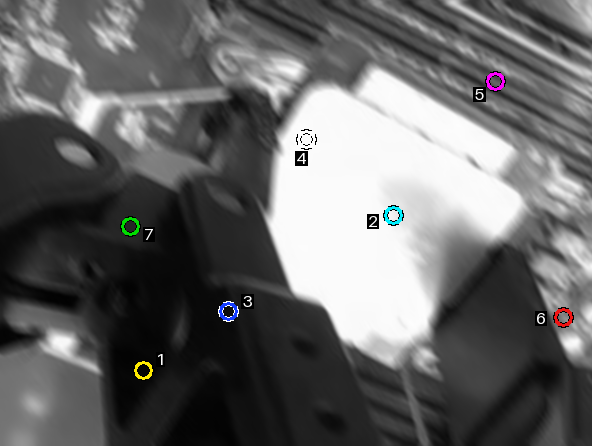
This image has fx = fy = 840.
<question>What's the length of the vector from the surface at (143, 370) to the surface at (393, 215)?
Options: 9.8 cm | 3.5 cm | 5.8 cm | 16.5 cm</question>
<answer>5.8 cm</answer>
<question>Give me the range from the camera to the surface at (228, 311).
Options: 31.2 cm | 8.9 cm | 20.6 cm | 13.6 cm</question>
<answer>8.9 cm</answer>
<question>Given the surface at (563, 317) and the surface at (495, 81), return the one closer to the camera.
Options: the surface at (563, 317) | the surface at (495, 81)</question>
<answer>the surface at (495, 81)</answer>
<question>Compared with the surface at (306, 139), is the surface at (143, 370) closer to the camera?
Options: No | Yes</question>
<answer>Yes</answer>
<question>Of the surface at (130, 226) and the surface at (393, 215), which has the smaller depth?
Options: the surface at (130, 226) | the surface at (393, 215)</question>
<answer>the surface at (130, 226)</answer>
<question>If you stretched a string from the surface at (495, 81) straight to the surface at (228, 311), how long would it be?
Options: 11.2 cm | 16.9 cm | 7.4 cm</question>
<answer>16.9 cm</answer>
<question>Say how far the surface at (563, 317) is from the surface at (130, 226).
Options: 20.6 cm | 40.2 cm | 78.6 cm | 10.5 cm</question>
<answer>20.6 cm</answer>
